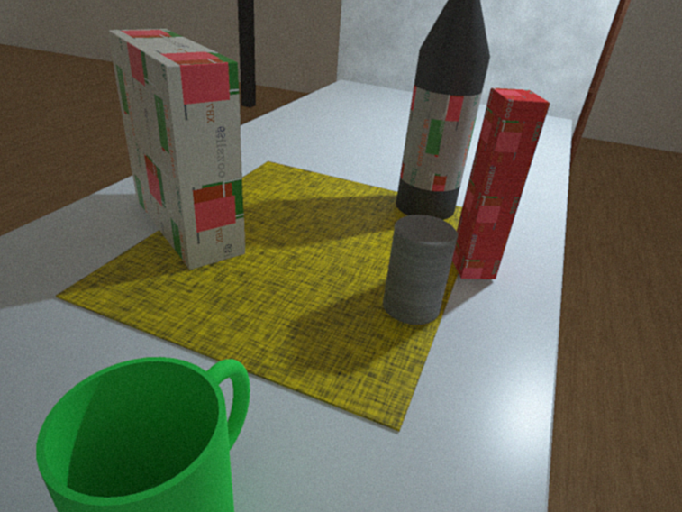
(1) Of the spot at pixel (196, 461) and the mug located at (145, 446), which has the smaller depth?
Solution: the spot at pixel (196, 461)
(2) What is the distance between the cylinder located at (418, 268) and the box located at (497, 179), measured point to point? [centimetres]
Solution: 11.6 centimeters
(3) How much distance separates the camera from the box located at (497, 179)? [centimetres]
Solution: 42.7 centimeters
